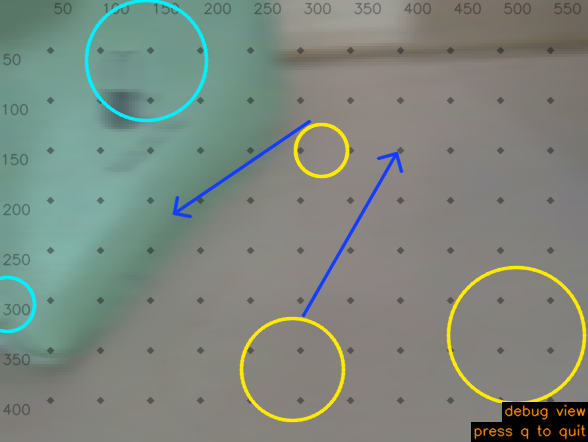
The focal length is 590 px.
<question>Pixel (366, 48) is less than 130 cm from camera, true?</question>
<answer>Yes</answer>
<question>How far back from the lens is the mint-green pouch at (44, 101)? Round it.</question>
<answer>26 cm</answer>
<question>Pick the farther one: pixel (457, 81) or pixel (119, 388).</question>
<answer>Pixel (457, 81)</answer>
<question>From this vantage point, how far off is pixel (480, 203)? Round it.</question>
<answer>39 cm</answer>
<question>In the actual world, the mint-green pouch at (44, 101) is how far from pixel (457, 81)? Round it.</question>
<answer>33 cm</answer>
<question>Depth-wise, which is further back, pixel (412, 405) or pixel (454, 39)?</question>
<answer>Pixel (454, 39)</answer>
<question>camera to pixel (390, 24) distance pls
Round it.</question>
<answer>53 cm</answer>
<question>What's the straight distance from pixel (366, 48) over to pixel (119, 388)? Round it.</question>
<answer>37 cm</answer>
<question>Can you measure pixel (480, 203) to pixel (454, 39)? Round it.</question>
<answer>20 cm</answer>
